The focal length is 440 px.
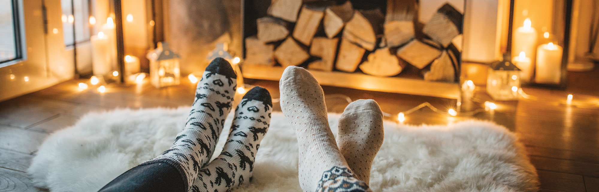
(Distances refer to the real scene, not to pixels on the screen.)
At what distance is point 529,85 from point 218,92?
1579 mm

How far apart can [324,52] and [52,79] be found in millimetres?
1187

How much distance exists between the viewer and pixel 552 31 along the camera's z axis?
2055mm

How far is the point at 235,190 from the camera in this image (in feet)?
3.16

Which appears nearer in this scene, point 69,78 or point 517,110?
point 517,110

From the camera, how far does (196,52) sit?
2.12 metres

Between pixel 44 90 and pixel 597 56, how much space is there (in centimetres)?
277

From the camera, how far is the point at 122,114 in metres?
1.47

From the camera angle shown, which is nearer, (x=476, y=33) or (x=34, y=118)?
(x=34, y=118)

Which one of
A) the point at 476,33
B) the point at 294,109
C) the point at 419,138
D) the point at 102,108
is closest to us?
the point at 294,109

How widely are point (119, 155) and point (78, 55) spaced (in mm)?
1159

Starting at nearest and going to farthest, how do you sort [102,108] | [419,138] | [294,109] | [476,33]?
[294,109], [419,138], [102,108], [476,33]

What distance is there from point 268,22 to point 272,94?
0.30 m

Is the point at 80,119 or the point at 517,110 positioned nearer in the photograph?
the point at 80,119

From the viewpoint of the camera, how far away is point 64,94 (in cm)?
181

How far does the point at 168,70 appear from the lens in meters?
1.98

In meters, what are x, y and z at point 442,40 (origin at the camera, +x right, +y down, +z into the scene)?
(0.54, -0.21, 1.67)

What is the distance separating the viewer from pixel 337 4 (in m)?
1.88

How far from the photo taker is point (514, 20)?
2.08 m

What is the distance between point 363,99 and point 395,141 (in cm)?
23

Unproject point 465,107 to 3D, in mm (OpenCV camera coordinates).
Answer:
(653, 45, 1743)

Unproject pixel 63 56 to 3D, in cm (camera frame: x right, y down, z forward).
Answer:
(-104, -17, 196)

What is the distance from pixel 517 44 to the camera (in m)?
2.06
